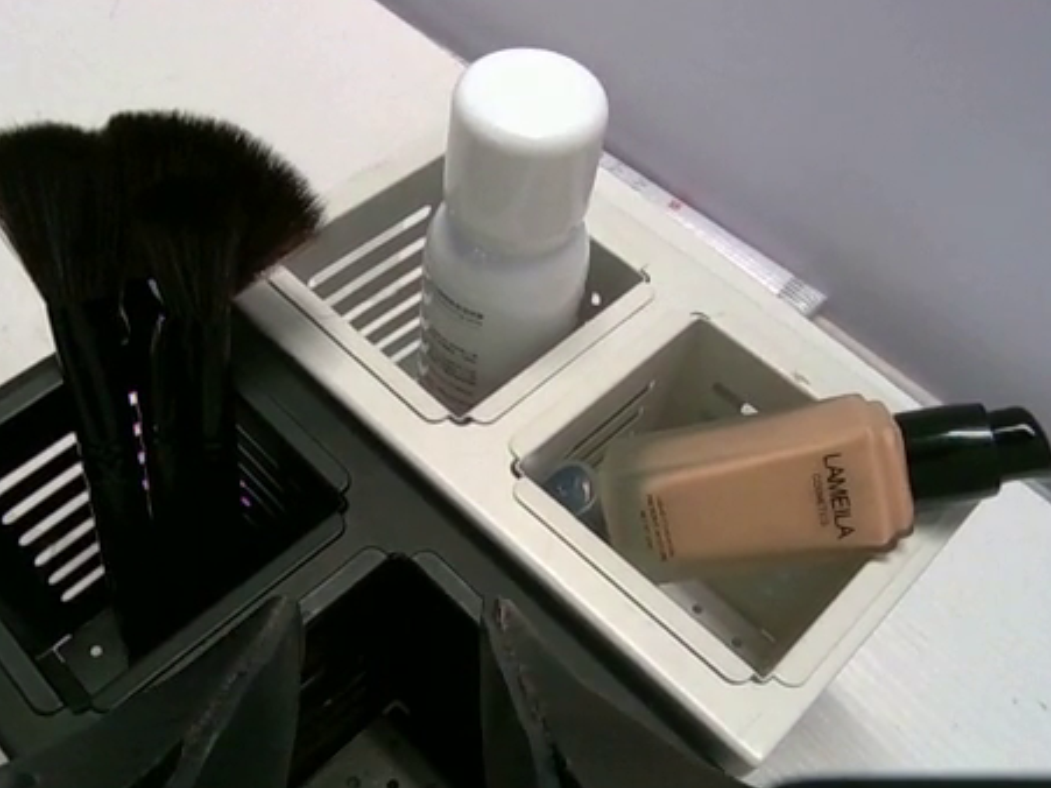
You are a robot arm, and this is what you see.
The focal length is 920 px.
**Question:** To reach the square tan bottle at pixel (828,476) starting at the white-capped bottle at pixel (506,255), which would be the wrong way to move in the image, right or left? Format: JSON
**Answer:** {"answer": "left"}

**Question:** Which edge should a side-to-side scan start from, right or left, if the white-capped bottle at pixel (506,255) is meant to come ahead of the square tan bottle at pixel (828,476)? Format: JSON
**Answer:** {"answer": "left"}

